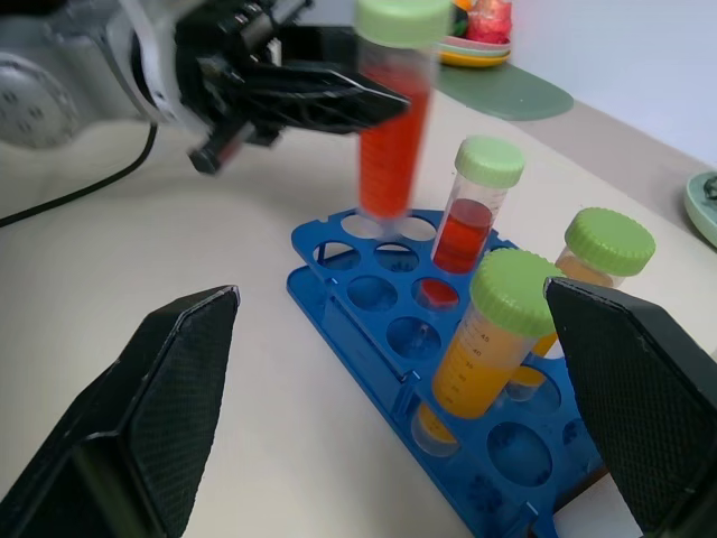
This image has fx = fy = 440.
### Find the depth of point 382,205. No need to be exact. Say it as you would aloud.
two hundred sixteen millimetres

### What's the depth to point 155,332? No need to be exact. Say it as you would aloud.
seventy millimetres

### How much deeper does point 492,274 sit in the image than point 561,293? No need to be exact. Say it as you would aloud.
fifty-five millimetres

### How far does point 351,269 lie from the point of view of this shot? No need to be exact. Say it as you would aloud.
two hundred fifty-four millimetres

### please estimate depth for point 36,229
No need to be exact. Say it as you would aloud.
three hundred five millimetres

